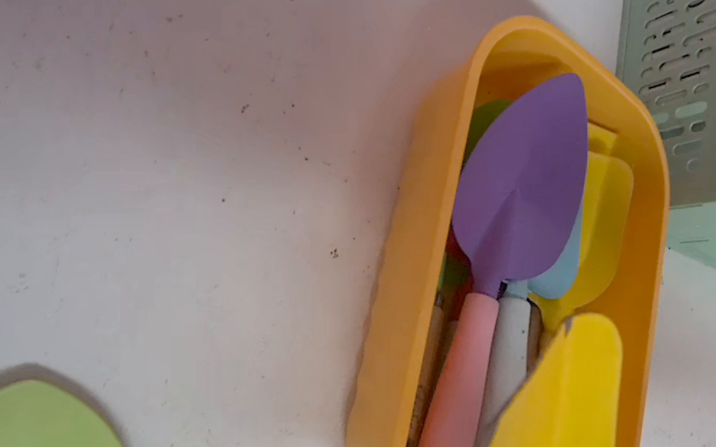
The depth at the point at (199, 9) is 25 cm.
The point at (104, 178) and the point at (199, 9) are 8 cm apart.
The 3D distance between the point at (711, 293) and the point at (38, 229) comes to 48 cm.
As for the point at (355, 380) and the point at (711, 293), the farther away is the point at (711, 293).
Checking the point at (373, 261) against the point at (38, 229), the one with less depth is the point at (38, 229).
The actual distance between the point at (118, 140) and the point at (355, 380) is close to 14 cm.
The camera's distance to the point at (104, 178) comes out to 23 cm.
